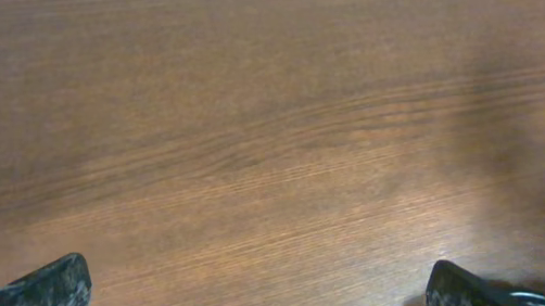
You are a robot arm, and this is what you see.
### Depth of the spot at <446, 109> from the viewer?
331 millimeters

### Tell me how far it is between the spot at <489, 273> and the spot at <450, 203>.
62 millimeters

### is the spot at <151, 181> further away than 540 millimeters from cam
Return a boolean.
false

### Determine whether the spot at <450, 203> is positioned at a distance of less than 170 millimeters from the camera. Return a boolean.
false

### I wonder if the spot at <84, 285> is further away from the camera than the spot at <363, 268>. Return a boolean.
false

